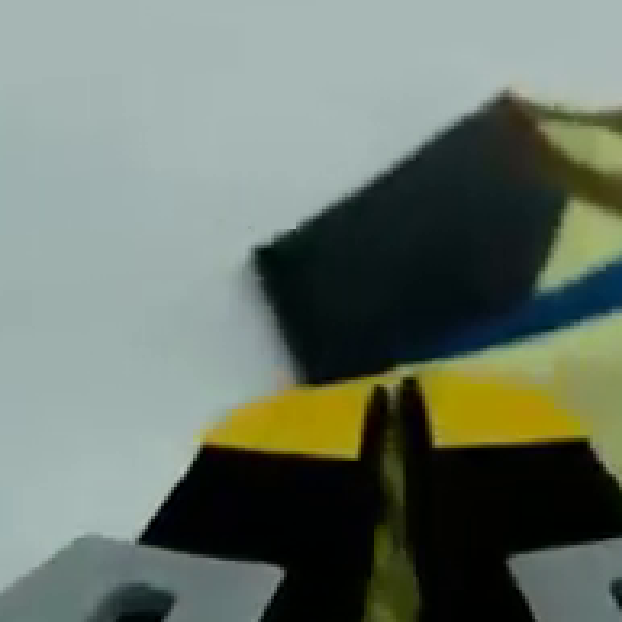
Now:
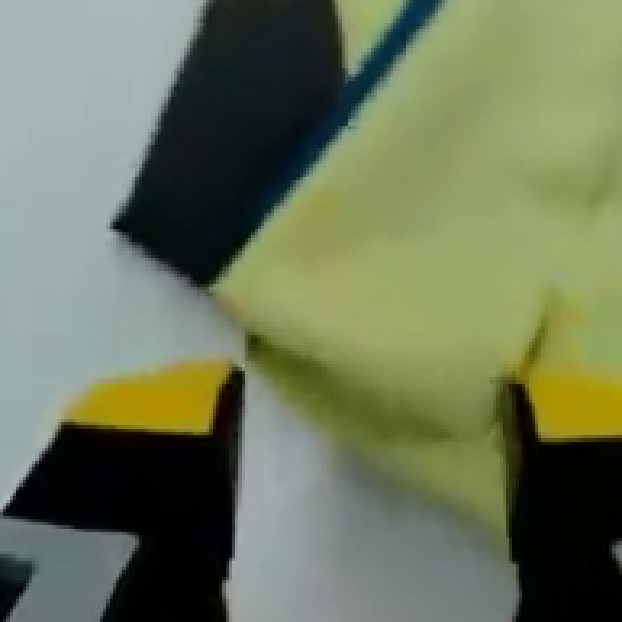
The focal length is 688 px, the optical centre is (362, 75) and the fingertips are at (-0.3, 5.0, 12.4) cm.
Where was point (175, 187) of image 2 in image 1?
[333, 259]
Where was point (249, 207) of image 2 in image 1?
[387, 345]
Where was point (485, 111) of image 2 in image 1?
out of view
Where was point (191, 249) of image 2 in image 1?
[312, 342]
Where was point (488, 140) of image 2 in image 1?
out of view
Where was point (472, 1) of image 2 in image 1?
out of view
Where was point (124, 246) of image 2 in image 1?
[253, 283]
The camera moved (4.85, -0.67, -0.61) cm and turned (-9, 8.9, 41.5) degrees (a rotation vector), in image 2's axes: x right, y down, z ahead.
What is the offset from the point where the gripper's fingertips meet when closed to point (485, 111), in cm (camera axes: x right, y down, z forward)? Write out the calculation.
Same point in image 1: out of view, so can't triangulate
Estimated depth ≈ 19.4 cm
Right of the camera = (x - centre x) · depth / focal length = (485 - 362) · 19.4 / 688 = 3.5 cm
Down from the camera = (y - centre y) · depth / focal length = (111 - 75) · 19.4 / 688 = 1.0 cm
Offset = (right, down, depth) - fingertips = (3.5, 1.0, 19.4) - (-0.3, 5.0, 12.4) = (3.8, -4.0, 7.0) cm
Would closing now pinch that exact spot? no
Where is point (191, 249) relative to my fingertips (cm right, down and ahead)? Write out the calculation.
Same point in image 1: (312, 342)
Lens distortion: too large to triangulate
Estimated depth ≈ 18.3 cm
Right of the camera ≈ -4.7 cm
Down from the camera ≈ 4.9 cm
Offset = (right, down, depth) - fingertips = (-4.7, 4.9, 18.3) - (-0.3, 5.0, 12.4) = (-4.4, -0.1, 5.9) cm
Would closing now pinch that exact spot? no
